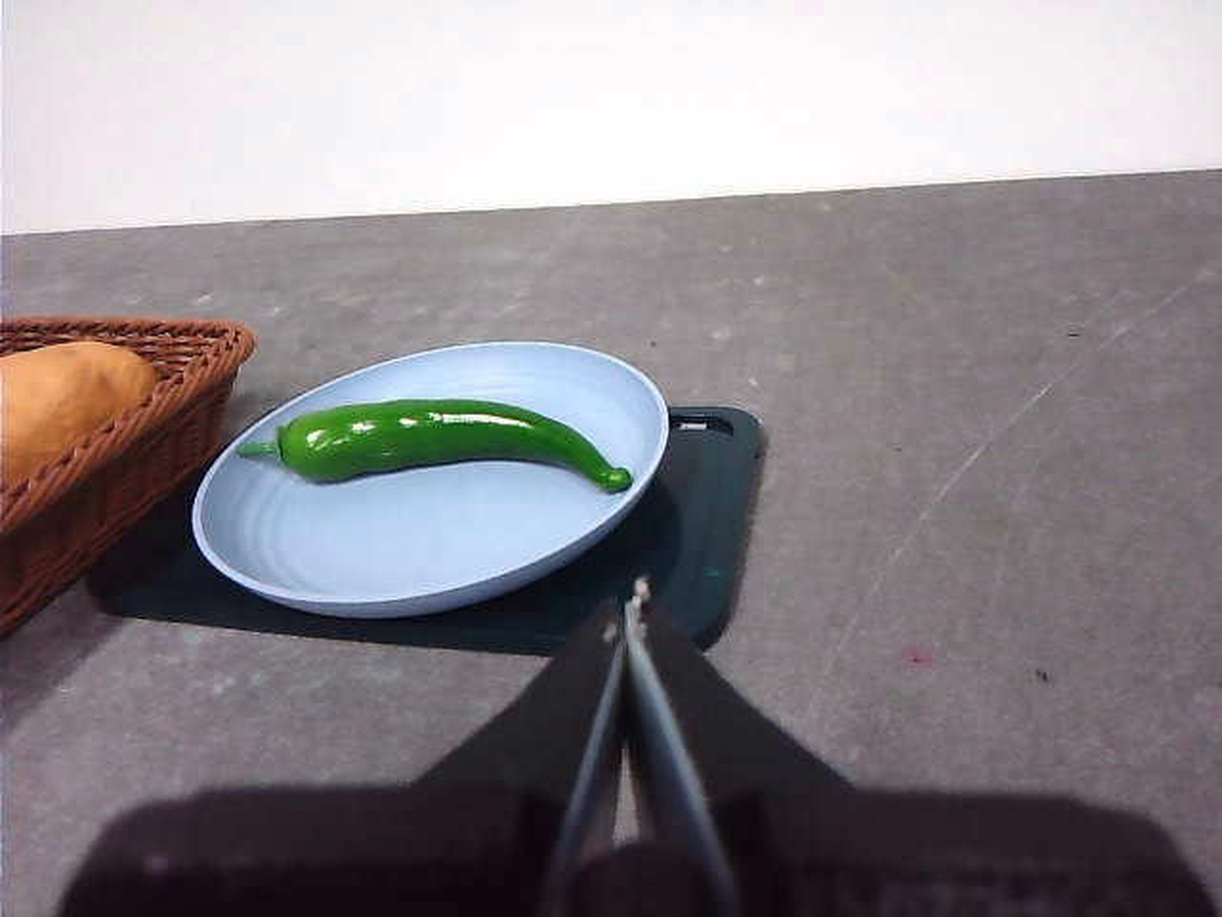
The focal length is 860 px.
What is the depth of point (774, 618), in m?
0.302
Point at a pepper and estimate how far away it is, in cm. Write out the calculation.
Pixel: (333, 444)
Edges: (276, 435), (595, 448)
Span in pixels = √((595 − 276)² + (448 − 435)²) = 319 px
True span ≈ 14.3 cm
Distance = focal length × true span ÷ span in pixels = 860 × 14.3 ÷ 319 = 38.6 cm
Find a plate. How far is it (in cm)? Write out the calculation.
Pixel: (443, 535)
Edges: (197, 540), (667, 422)
Span in pixels = √((667 − 197)² + (540 − 422)²) = 485 px
True span ≈ 18.9 cm
Distance = focal length × true span ÷ span in pixels = 860 × 18.9 ÷ 485 = 33.5 cm
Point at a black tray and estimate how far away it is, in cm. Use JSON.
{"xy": [680, 535], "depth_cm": 33.9}
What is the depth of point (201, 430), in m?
0.408
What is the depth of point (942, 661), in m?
0.276
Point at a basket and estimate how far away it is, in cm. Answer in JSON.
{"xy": [69, 511], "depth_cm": 33.9}
